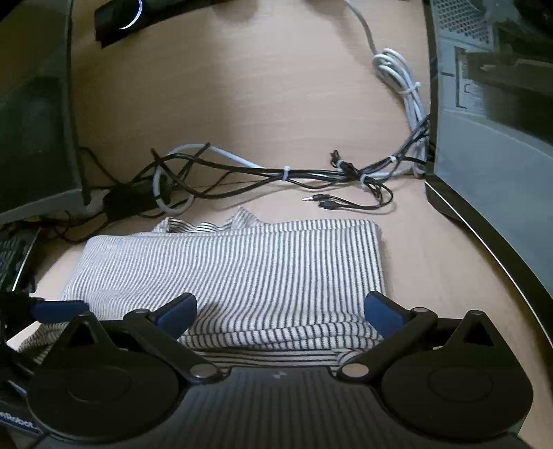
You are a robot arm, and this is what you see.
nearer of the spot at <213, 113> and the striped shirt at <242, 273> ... The striped shirt at <242, 273>
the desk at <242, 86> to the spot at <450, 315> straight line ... 358 millimeters
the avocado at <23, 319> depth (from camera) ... Not found
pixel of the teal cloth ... Not in frame
